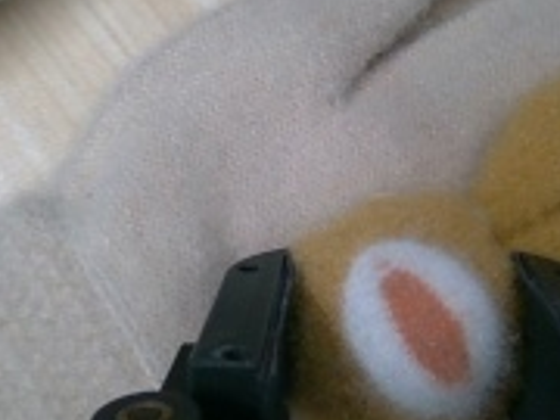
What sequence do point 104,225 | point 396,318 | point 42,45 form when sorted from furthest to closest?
point 42,45, point 104,225, point 396,318

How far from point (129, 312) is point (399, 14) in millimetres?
67

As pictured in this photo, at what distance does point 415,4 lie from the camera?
0.118 meters

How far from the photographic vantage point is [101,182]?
0.112m

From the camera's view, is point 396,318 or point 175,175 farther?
point 175,175

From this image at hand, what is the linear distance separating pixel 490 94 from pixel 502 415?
5.5 centimetres

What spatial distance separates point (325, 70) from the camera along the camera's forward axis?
0.115 metres

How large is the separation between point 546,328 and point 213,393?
3.8 centimetres

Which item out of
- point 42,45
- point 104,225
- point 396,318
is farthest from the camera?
point 42,45

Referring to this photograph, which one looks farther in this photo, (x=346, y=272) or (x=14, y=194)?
(x=14, y=194)

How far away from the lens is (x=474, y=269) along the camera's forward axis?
0.080m

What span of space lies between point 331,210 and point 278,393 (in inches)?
1.67

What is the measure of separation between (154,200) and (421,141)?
44 millimetres

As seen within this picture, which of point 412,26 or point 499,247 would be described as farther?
point 412,26

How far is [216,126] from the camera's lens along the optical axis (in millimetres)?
112

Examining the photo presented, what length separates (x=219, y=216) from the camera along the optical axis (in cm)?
10.9

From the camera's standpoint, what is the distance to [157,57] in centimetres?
11.6

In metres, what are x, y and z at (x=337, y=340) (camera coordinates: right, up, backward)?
(0.008, -0.018, -0.090)

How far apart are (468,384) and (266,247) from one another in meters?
0.039

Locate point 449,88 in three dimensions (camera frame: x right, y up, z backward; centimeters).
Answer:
(2.9, 2.0, -11.4)

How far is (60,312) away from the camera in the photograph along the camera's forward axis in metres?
0.106

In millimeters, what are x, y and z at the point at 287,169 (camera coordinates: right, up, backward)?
(2, 6, -111)

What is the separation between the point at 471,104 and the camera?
0.370 feet
